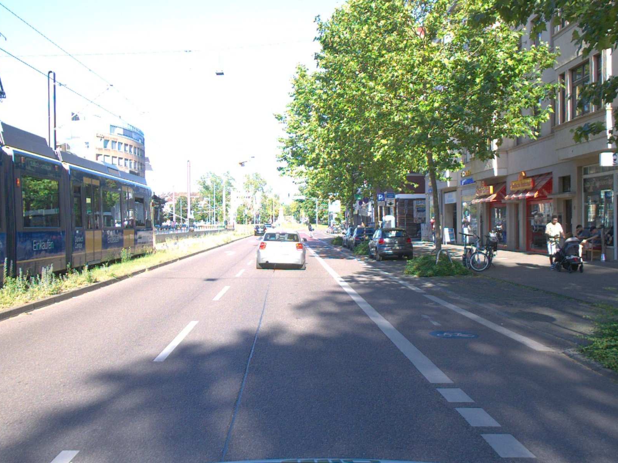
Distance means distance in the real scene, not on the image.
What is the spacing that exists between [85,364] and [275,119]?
30330 mm

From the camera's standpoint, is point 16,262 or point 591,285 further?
point 591,285

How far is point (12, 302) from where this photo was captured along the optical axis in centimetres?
1123

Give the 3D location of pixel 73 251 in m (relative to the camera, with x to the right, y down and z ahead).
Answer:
(-6.31, 0.51, 16.61)

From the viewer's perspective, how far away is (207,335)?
9149 millimetres

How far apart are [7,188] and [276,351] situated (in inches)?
312

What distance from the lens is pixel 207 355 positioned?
7.70 meters

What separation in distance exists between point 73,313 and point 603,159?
17.0 metres

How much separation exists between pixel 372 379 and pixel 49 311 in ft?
23.4

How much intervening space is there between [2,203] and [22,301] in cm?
254

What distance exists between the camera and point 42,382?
6.23 m

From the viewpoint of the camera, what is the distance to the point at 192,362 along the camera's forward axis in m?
7.27

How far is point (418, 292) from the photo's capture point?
16185mm

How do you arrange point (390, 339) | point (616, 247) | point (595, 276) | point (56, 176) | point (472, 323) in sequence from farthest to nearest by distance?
point (616, 247) > point (595, 276) > point (56, 176) > point (472, 323) > point (390, 339)

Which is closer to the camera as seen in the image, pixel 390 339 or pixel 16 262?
pixel 390 339

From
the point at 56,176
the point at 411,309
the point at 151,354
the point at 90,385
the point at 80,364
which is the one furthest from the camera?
the point at 56,176

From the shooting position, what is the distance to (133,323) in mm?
10056

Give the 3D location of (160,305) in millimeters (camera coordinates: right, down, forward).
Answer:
(-2998, 1420, 12537)

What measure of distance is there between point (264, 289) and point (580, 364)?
9.35 m

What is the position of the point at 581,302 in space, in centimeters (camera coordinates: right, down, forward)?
(579, 144, 1338)

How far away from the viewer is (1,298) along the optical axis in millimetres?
11572

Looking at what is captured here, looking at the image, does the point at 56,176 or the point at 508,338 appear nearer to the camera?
the point at 508,338

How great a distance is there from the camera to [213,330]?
9476mm
